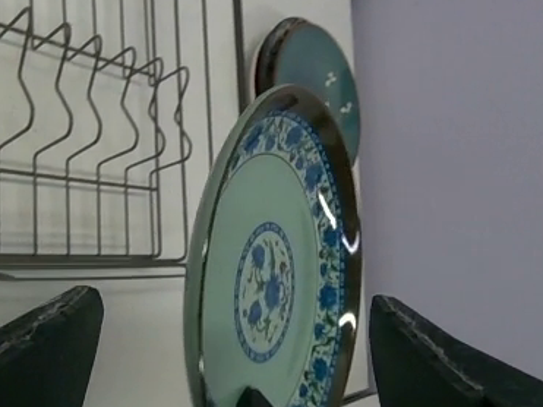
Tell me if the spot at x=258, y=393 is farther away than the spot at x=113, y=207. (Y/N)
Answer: N.
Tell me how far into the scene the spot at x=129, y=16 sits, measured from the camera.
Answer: 55.6 centimeters.
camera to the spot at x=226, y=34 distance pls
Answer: 68.6 centimeters.
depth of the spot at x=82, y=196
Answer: 48.2 centimeters.
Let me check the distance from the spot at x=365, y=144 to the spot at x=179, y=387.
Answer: 59.2 centimeters.
